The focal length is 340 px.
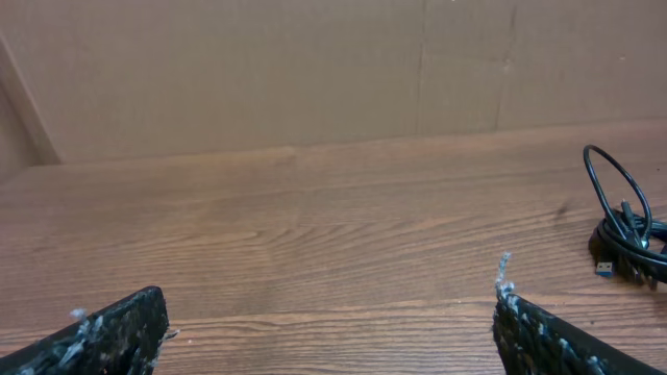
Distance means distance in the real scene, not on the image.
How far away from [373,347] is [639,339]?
20.0 cm

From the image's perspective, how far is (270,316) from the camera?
0.971ft

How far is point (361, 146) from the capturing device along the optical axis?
1.938ft

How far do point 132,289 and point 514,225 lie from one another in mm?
410

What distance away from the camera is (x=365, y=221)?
0.40 metres

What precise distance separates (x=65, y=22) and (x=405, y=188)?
22.41 inches

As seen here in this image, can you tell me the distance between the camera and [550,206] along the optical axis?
1.318ft

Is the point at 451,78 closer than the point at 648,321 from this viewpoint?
No

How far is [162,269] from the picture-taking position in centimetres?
35.8

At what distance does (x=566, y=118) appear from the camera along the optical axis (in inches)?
23.96

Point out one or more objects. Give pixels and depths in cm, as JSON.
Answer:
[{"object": "plain brown cardboard wall", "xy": [261, 72], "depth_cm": 55.5}]

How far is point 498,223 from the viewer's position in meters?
0.38

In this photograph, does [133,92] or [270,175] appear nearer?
[270,175]

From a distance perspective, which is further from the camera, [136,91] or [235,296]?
[136,91]

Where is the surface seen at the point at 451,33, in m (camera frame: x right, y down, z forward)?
(0.187, -0.247, 0.536)

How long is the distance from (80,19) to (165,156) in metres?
0.24

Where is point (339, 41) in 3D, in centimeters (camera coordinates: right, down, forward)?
(0.8, -23.4, 53.5)

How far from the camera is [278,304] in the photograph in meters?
0.31
